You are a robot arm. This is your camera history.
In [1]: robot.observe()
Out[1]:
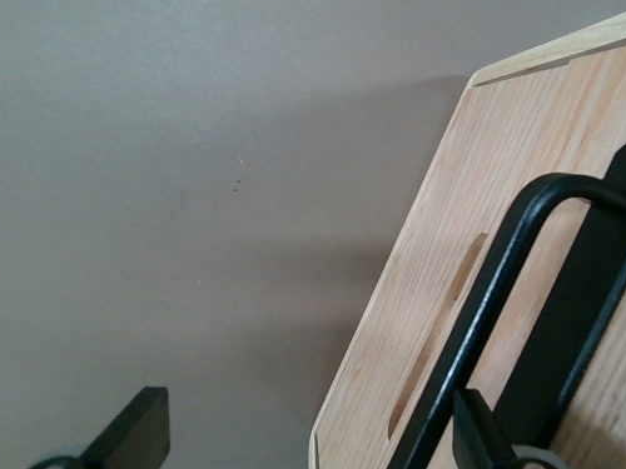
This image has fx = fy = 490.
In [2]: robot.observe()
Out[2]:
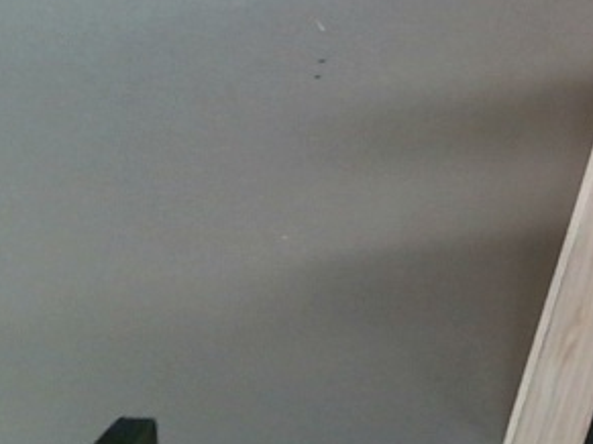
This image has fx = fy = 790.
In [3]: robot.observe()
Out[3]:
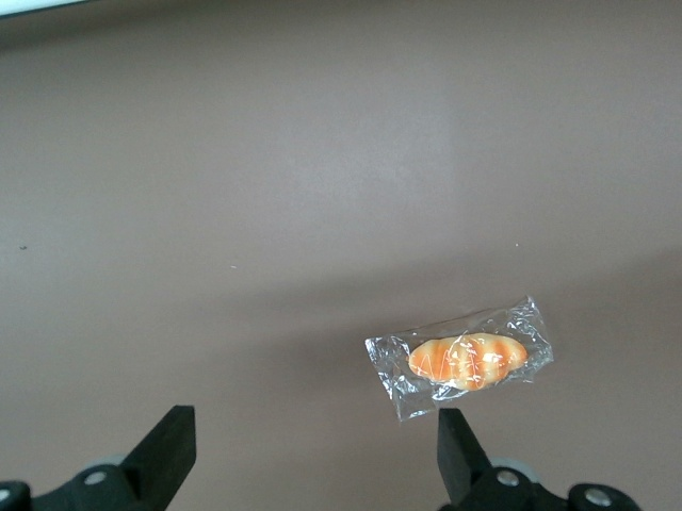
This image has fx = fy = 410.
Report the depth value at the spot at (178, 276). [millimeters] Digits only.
500

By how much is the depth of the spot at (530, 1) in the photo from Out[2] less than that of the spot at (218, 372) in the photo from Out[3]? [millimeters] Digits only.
169

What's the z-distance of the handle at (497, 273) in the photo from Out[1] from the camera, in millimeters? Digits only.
134

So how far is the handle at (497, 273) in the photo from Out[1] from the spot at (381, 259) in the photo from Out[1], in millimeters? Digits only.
267

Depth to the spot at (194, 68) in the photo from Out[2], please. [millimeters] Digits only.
371

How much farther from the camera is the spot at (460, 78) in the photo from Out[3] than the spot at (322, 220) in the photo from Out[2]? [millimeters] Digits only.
70

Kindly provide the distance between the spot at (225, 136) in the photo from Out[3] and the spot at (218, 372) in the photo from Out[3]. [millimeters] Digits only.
285

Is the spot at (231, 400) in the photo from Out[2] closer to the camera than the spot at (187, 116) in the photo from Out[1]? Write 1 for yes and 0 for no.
0

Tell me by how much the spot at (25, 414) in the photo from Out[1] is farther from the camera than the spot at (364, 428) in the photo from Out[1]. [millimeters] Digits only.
114

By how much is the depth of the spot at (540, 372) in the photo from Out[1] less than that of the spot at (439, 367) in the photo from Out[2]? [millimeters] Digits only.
266

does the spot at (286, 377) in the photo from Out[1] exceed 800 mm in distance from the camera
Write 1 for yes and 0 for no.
0

